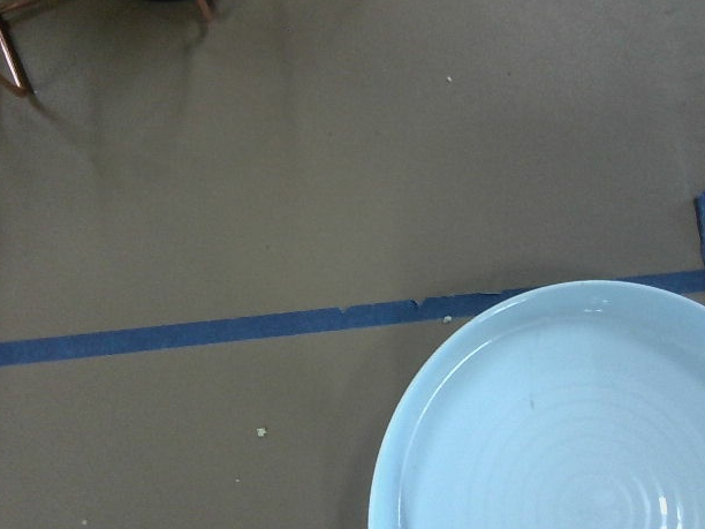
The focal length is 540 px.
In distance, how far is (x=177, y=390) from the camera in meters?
0.219

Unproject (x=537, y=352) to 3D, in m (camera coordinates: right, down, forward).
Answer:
(0.076, 0.036, 0.221)

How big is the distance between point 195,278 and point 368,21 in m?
0.140

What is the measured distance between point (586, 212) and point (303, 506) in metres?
0.174

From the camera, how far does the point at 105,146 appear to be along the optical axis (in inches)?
9.17

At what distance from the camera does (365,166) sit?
23.6 cm

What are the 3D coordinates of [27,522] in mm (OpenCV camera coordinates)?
(-128, 101, 209)

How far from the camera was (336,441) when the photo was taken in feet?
0.717

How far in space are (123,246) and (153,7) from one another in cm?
11.0

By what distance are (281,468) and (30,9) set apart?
0.230 metres

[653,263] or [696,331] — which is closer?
[696,331]

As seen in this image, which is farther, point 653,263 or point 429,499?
point 653,263

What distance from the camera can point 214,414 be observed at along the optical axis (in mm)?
218

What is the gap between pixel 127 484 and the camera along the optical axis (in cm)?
21.3

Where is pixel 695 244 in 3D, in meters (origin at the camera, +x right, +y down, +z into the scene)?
(0.152, -0.009, 0.237)

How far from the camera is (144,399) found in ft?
0.715

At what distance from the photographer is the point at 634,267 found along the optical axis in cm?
23.4

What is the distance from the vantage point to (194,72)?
0.239 metres

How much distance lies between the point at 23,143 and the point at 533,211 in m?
0.224

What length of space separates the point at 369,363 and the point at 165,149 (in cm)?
12.8
